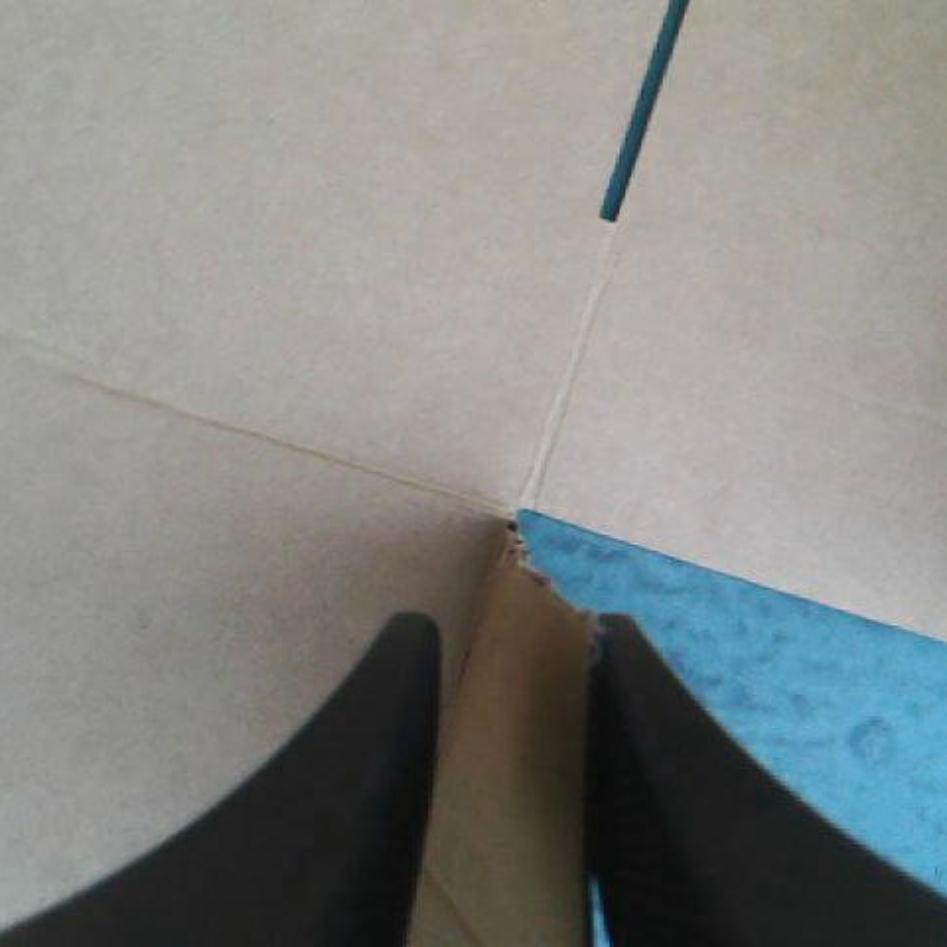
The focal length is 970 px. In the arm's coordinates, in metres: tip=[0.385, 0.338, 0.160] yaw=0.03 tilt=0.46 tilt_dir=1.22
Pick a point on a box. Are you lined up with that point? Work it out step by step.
Box: pixel (229, 237)
Going straight down, the gripper lands at: (445, 616)
Error right in the image ≈ -0.043 m
Error up in the image ≈ 0.070 m
Image right, in the arm's axes = (cos(yaw), sin(yaw)) = (cos(0.03), sin(0.03)) = (1.000, 0.030)
Image up, in the arm's axes = (-sin(yaw), cos(yaw)) = (-0.030, 1.000)
Move = error right × image right + error up × image up = -0.043 × (1.000, 0.030) + 0.070 × (-0.030, 1.000) = (-0.045, 0.069) m
New position = tip + move = (0.385, 0.338) + (-0.045, 0.069) = (0.340, 0.407) m
Distance to move = √((-0.045)² + 0.069²) = 0.082 m
Lined up (within 0.02 m)? 0.082 ≥ 0.02, so no
